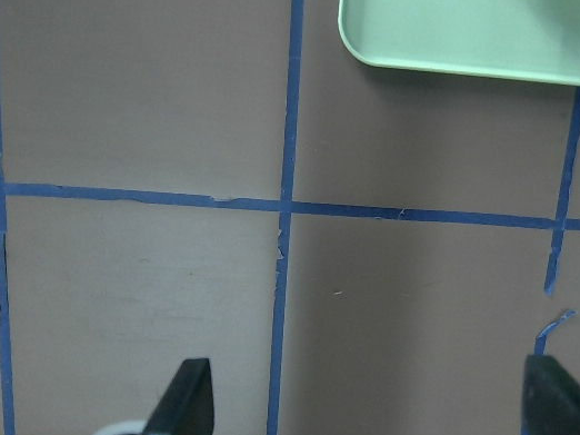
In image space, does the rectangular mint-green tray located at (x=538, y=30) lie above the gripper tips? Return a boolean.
True.
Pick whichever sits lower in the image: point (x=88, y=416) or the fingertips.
In the image, point (x=88, y=416) appears lower than the fingertips.
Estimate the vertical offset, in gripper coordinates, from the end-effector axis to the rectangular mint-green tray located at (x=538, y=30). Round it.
Move the gripper 0.15 m up.
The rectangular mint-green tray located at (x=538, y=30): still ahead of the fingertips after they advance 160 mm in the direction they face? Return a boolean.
true
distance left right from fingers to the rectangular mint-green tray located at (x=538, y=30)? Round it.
Should be 0.15 m right.
